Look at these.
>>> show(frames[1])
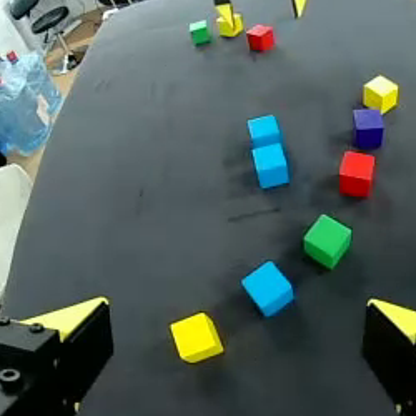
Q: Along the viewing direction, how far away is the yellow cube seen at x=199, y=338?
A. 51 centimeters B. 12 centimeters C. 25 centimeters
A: C
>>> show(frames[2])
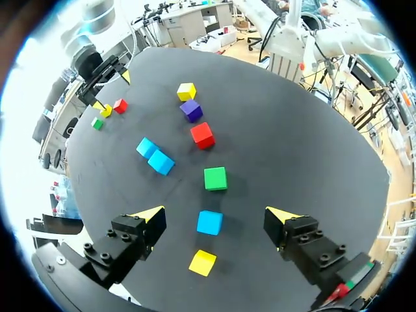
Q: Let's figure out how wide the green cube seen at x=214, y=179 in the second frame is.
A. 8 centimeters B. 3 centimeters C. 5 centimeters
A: B
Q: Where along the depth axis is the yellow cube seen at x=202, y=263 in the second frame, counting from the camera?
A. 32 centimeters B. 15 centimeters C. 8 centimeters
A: B
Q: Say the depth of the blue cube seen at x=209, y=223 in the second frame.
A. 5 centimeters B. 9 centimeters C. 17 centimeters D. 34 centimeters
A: C
